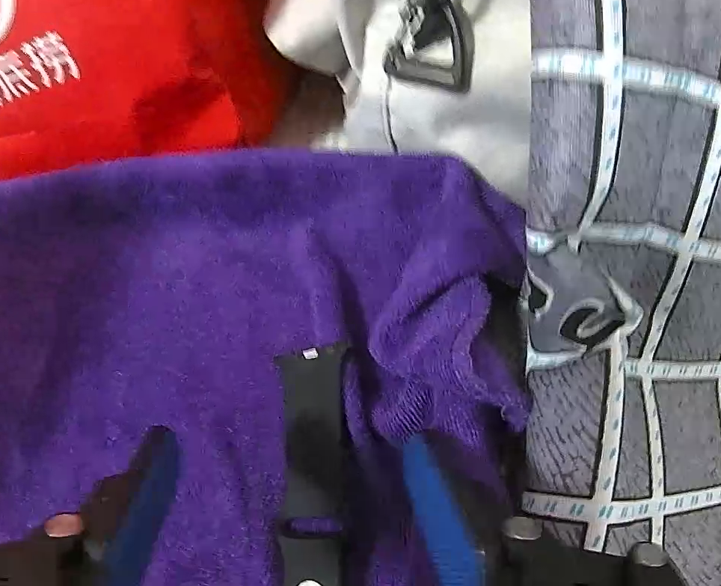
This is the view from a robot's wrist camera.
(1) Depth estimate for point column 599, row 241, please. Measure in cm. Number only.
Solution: 10.6
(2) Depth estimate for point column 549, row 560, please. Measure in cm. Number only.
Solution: 6.5
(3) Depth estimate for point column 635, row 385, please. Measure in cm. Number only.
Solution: 12.2
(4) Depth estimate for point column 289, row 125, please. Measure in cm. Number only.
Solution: 24.4
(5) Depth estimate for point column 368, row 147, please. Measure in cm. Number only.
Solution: 18.9
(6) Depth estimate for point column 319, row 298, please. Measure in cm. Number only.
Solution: 17.0
